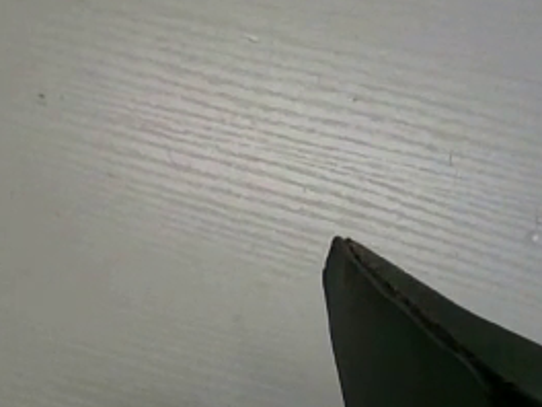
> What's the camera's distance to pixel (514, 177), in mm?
287 millimeters
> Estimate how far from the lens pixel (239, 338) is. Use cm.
28.5 centimeters
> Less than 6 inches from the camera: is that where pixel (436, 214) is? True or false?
false
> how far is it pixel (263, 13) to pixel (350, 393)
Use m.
0.189 meters
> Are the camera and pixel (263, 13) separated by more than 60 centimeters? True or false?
false
